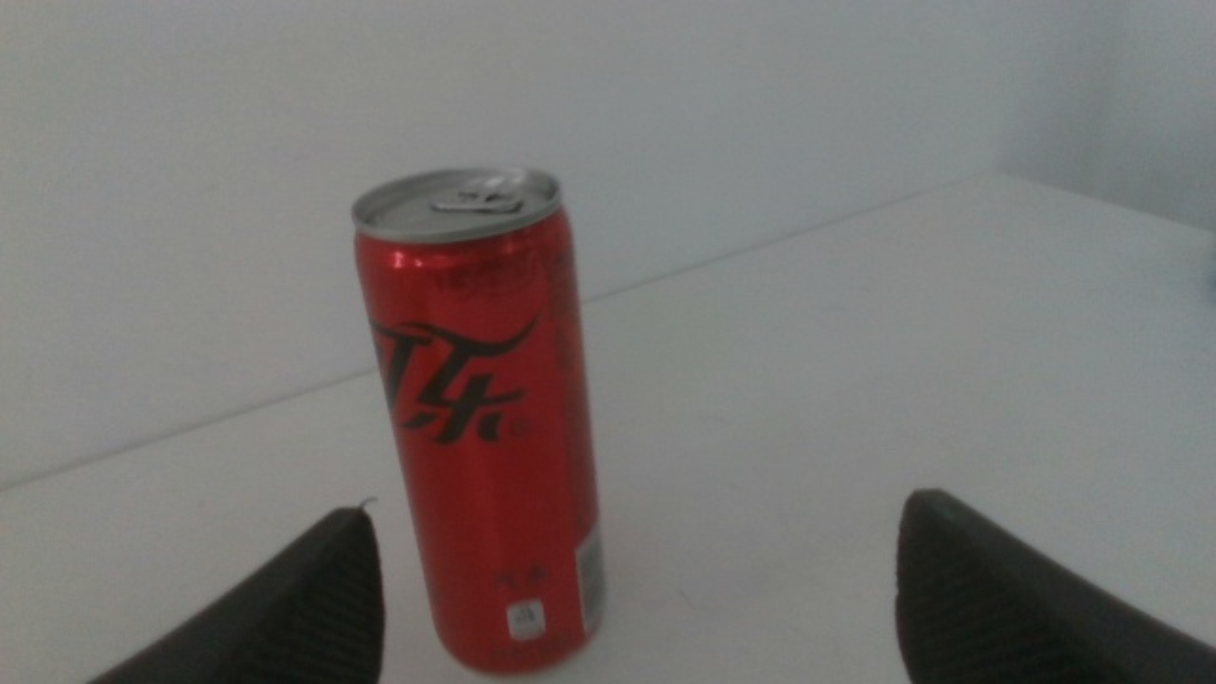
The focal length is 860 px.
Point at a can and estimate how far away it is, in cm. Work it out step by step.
Location: (487, 411)
Edges: (396, 440), (586, 399)
Span in pixels = √((586 − 396)² + (440 − 399)²) = 194 px
True span ≈ 5.3 cm
Distance = focal length × true span ÷ span in pixels = 860 × 5.3 ÷ 194 = 23.5 cm
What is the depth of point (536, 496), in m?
0.235
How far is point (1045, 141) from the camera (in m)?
0.641
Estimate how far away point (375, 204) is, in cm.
21.7
